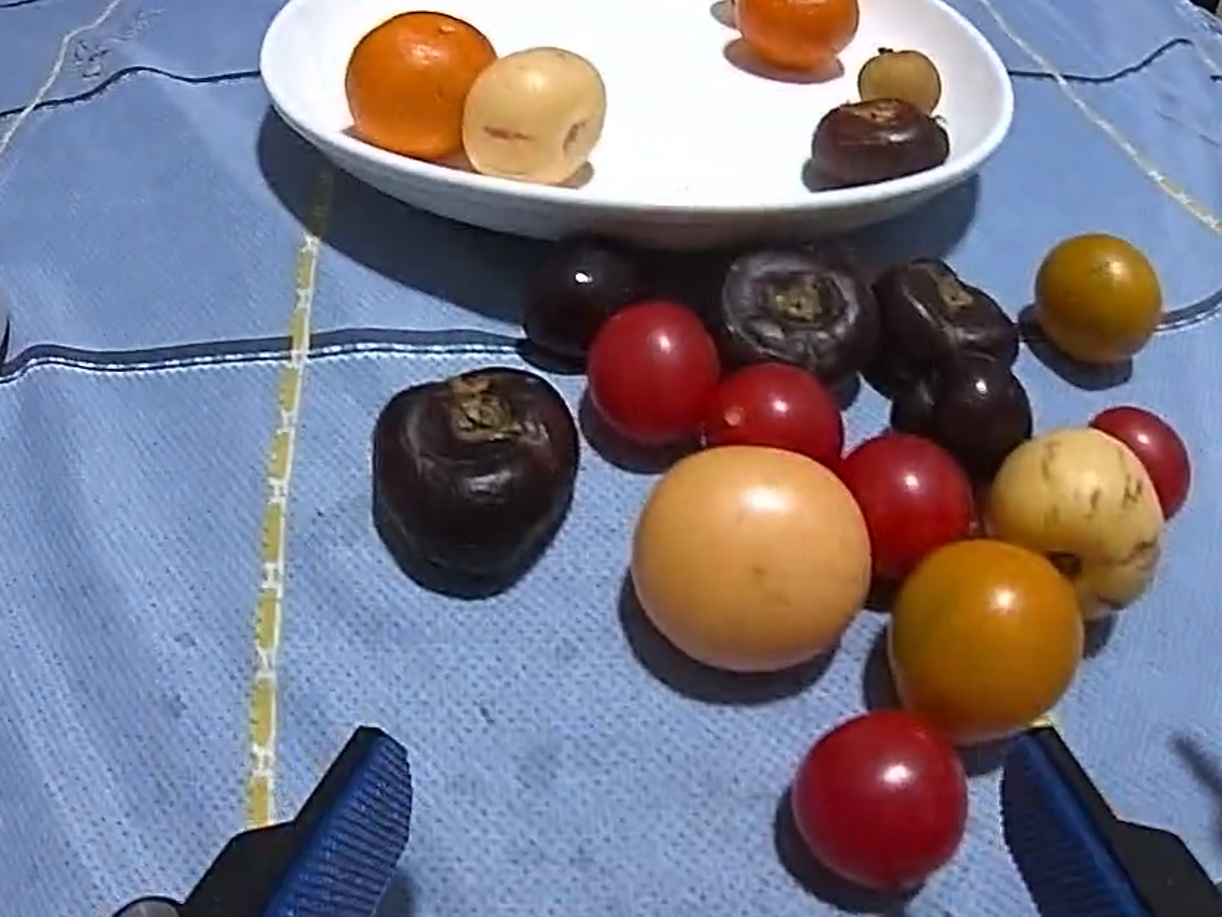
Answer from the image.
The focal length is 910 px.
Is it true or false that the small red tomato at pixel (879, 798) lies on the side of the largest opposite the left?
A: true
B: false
A: true
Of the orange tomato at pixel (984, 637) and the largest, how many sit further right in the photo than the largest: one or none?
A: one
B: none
A: one
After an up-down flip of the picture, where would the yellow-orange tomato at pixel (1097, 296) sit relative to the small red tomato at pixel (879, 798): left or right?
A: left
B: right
B: right
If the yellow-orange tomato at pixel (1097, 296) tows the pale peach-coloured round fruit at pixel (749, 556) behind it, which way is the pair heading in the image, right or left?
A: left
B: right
B: right
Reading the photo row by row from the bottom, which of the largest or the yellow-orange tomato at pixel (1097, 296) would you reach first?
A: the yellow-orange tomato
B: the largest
B: the largest
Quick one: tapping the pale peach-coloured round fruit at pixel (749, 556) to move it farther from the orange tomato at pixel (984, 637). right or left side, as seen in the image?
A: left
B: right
B: right
